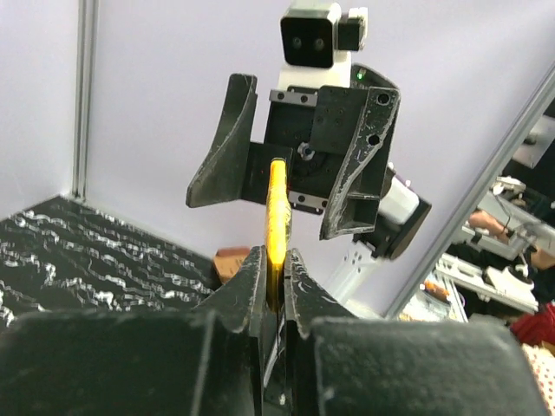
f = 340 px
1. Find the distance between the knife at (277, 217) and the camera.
160 millimeters
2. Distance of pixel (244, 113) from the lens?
256 millimeters
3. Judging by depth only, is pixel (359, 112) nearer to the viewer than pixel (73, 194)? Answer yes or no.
Yes
